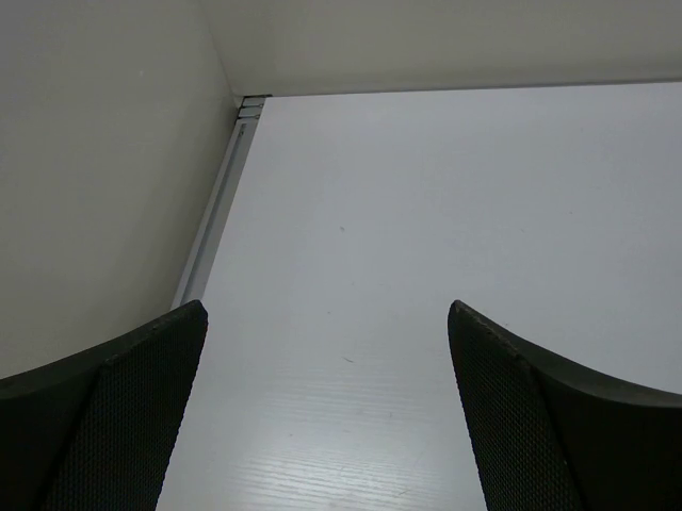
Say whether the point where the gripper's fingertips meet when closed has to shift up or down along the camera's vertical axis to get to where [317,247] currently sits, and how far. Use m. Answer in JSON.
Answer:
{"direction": "up", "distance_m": 0.031}

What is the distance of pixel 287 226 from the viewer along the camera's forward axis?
20.72 inches

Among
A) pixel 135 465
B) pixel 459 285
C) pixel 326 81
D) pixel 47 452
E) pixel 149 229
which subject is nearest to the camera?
pixel 47 452

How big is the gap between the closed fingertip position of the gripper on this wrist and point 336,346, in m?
0.289

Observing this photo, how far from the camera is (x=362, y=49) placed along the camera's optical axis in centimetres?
64.8

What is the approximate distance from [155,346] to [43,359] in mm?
319

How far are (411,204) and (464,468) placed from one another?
30.1 centimetres

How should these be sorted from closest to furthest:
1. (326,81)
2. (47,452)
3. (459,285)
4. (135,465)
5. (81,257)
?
(47,452) < (135,465) < (81,257) < (459,285) < (326,81)

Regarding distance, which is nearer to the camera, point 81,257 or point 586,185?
point 81,257

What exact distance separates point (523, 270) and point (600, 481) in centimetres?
42.4

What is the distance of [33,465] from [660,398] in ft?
0.329

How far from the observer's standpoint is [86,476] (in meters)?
0.080

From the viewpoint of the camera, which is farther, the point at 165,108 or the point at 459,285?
the point at 165,108

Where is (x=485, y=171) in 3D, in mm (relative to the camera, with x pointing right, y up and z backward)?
(188, 114, -544)

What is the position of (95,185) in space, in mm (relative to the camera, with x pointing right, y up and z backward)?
(-240, 72, -406)

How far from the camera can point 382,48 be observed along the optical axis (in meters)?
0.644

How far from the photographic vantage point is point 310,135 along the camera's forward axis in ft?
2.044

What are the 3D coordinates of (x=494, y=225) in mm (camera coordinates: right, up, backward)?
(182, 41, -493)

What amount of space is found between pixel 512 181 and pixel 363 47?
31.5cm

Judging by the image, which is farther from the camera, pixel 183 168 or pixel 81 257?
pixel 183 168

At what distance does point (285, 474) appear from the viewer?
14.44 inches

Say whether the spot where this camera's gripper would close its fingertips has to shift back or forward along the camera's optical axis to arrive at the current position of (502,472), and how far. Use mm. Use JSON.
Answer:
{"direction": "back", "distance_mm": 52}

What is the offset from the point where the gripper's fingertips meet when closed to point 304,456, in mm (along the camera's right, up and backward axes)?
(-27, -160, -224)

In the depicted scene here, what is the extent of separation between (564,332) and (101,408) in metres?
0.426

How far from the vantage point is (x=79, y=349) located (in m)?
0.388

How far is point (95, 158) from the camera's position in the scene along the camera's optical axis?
405 millimetres

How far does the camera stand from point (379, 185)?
1.800 feet
